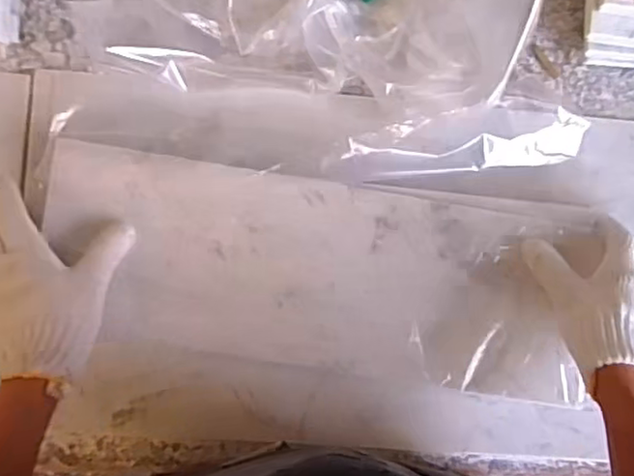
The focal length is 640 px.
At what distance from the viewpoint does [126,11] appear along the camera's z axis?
21.84 inches

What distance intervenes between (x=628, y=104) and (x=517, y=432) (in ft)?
1.03

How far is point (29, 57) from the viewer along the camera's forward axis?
567mm

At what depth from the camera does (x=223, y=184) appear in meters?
0.52

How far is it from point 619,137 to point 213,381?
0.41 meters

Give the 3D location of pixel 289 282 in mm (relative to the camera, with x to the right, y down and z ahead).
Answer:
(-22, 37, 526)

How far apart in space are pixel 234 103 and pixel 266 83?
0.03 m

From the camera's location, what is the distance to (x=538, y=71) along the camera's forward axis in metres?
0.57

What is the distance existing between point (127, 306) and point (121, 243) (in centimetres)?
5.0

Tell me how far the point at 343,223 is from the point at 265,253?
6.9cm

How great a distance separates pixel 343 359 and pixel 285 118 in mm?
211

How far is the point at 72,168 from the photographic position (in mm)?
527

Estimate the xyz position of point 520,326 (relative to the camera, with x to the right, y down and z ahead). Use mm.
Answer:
(170, 74, 523)

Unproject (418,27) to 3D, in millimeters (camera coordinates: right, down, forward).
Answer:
(87, -178, 535)

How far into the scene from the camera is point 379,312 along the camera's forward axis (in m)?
0.53

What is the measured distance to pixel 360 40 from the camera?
1.740 ft

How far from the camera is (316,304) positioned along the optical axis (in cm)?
52.8

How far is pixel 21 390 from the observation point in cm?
43.9
